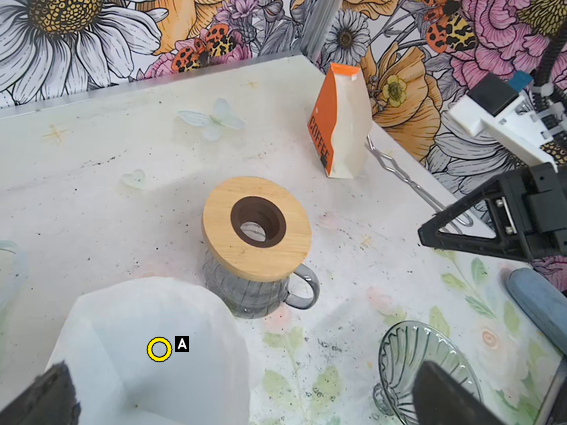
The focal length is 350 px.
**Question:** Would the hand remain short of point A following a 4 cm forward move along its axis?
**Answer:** Yes

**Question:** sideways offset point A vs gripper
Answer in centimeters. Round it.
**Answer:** left by 6

